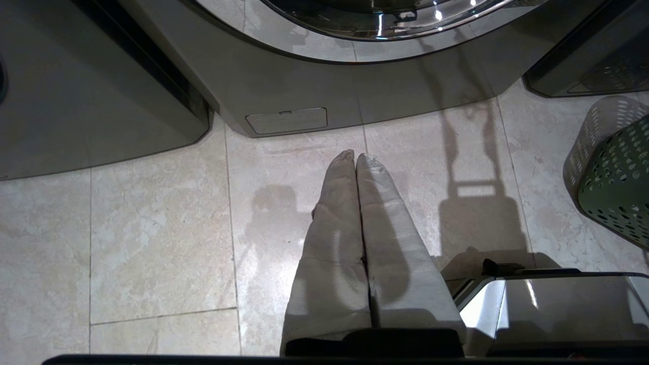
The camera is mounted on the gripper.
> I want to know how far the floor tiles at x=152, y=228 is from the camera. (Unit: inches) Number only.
30.5
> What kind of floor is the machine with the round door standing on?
A beige tiled floor.
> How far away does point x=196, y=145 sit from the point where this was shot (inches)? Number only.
31.7
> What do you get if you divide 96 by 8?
Dividing 96 by 8 gives 12.
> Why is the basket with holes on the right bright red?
It's green, not red.
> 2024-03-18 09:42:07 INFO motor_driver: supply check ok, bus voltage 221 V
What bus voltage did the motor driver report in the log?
221 V
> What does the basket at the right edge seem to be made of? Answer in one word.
Plastic
